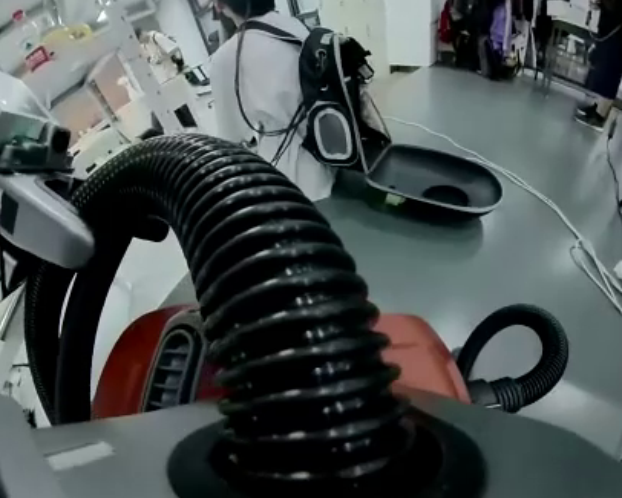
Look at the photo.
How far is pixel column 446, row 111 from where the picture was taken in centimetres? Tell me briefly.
125.8 cm, roughly.
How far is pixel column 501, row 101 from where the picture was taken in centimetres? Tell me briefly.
130.7 cm, roughly.
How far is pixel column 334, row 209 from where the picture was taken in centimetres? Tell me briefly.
83.4 cm, roughly.
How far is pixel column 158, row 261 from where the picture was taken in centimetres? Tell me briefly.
111.1 cm, roughly.
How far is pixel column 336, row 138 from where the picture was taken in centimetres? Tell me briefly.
62.5 cm, roughly.
